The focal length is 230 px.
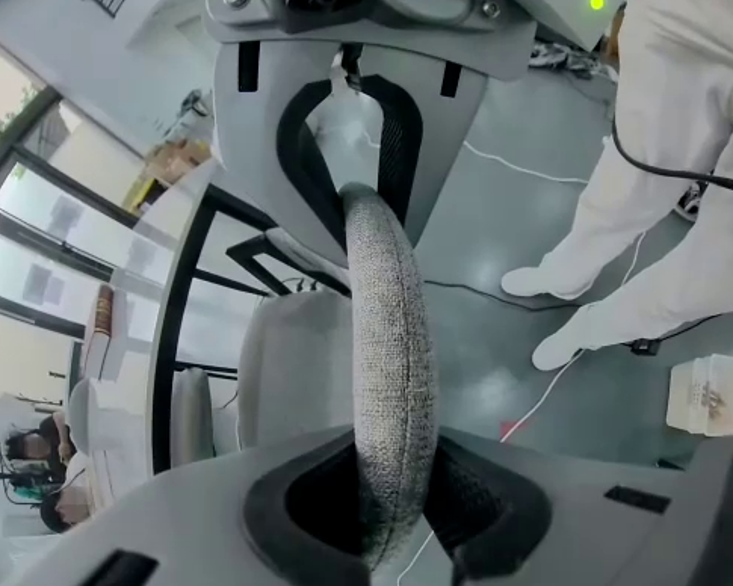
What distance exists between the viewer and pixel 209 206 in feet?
1.231

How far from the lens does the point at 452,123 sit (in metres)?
0.069

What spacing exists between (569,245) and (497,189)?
502 mm

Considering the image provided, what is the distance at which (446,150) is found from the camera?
0.253ft

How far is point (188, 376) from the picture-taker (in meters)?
0.627

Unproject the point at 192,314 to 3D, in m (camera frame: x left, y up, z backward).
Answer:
(1.306, -0.141, -1.512)

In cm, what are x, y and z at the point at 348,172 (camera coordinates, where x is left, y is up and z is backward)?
(12.0, 74.0, -133.8)

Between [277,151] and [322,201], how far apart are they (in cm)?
2.6

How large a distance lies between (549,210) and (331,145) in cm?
146.1

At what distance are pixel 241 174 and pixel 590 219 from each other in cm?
68.2

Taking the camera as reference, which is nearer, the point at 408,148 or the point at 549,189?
the point at 408,148

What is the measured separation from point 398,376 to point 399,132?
0.087m

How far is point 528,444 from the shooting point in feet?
1.830

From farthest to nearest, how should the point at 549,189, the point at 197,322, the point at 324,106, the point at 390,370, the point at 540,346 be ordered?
the point at 324,106 > the point at 197,322 > the point at 549,189 > the point at 540,346 > the point at 390,370

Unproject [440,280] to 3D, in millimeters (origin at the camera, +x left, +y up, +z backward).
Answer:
(-296, 54, -885)

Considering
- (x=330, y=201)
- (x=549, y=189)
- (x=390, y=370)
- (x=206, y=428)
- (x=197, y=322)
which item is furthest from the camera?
(x=197, y=322)

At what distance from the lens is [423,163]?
0.080 meters

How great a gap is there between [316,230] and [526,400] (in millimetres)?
860

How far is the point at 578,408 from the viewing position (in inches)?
20.77

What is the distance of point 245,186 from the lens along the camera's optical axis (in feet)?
0.251

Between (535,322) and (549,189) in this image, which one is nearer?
(535,322)

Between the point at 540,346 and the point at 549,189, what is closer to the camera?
the point at 540,346

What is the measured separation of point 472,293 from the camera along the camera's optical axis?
81.6 centimetres
